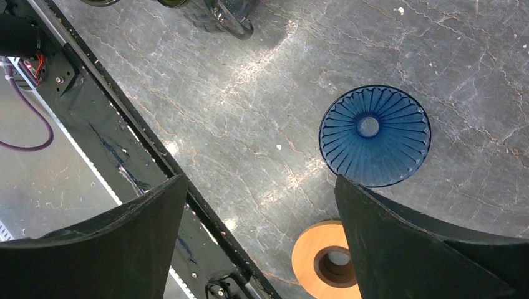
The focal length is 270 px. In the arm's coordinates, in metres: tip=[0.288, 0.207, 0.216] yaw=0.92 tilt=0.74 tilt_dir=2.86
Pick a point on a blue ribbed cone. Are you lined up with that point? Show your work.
Blue ribbed cone: at (375, 124)
Going straight down, the gripper lands at: (311, 131)
Gap right in the picture ~ 0.074 m
Gap up in the picture ~ 0.012 m
Picture right, in the arm's axes = (cos(yaw), sin(yaw)) = (cos(0.92), sin(0.92)) = (0.606, 0.796)
Picture up, in the arm's axes = (-sin(yaw), cos(yaw)) = (-0.796, 0.606)
Move = gap right * picture right + gap up * picture up = 0.074 * (0.606, 0.796) + 0.012 * (-0.796, 0.606) = (0.035, 0.066) m
New position = tip + move = (0.288, 0.207) + (0.035, 0.066) = (0.323, 0.273) m
Length of the move = sqrt(0.035**2 + 0.066**2) = 0.075 m
Lined up (within 0.02 m)? 0.075 >= 0.02, so no
